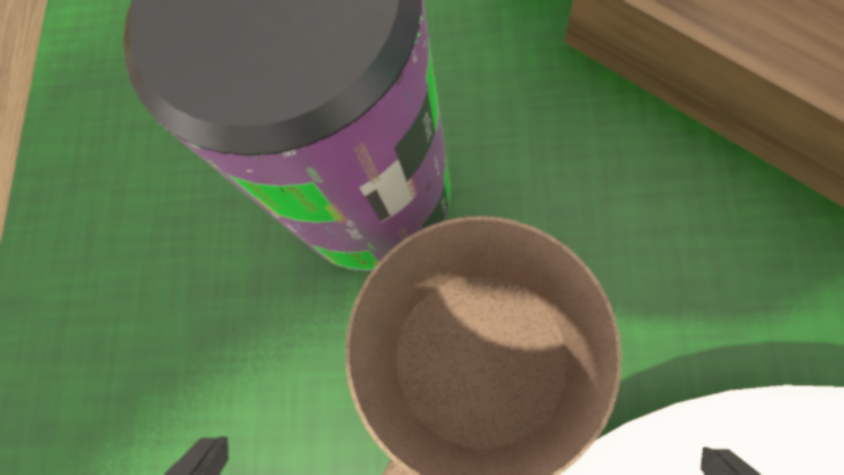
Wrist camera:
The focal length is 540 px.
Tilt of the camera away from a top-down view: 17°
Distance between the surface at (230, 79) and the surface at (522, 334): 5.5 inches
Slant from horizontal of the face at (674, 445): 32°
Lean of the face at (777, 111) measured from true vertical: 0°
